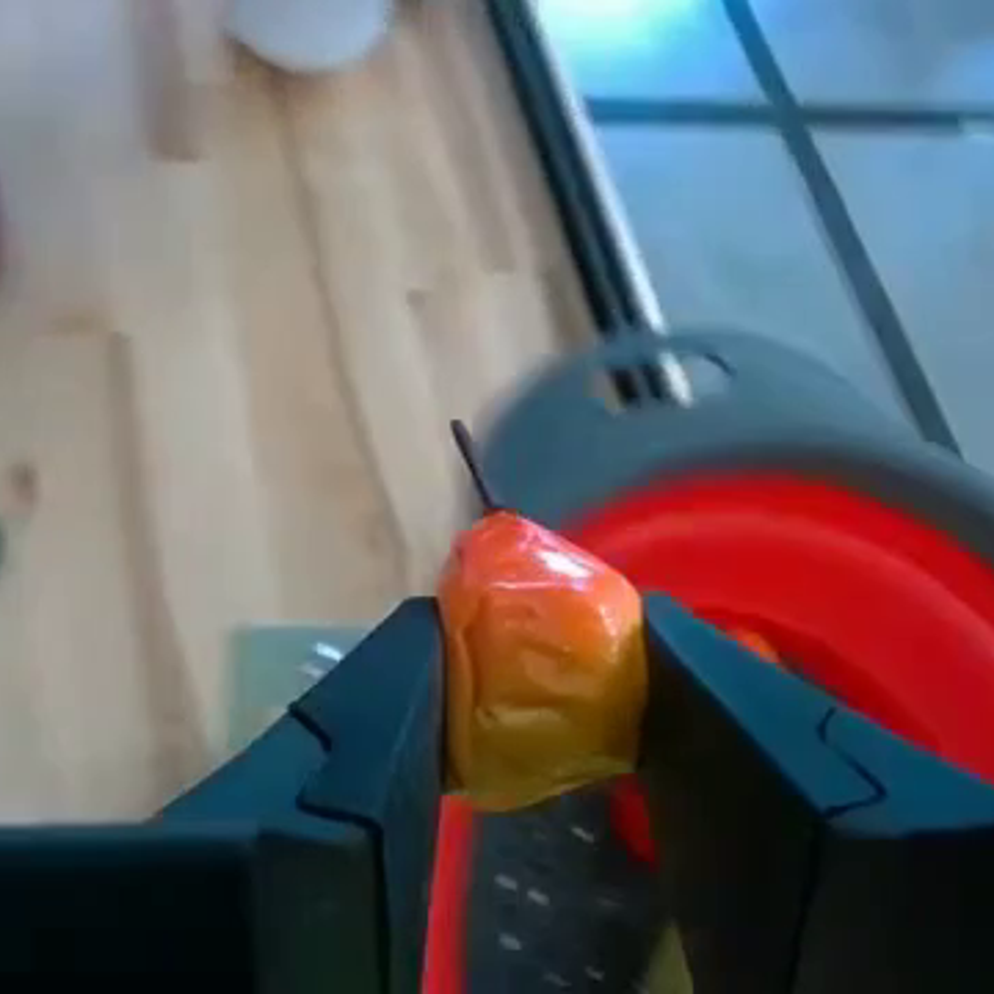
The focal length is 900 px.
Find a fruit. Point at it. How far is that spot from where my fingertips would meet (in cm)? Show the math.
Where the fingertips would meet: at (555, 648), depth ≈ 10.9 cm
Fruit: at (539, 664), depth ≈ 9.3 cm
Forward = object depth - fingertip depth = 9.3 - 10.9 = -1.6 cm
Right of the fingertips ≈ -0.3 cm
Down from the fingertips ≈ -0.1 cm
Total distance = √(forward² + right² + down²) = √((-1.6)² + (-0.3)² + (-0.1)²) = 1.6 cm
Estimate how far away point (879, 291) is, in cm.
174.2
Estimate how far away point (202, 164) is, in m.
0.45
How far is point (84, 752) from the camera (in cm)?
33.3
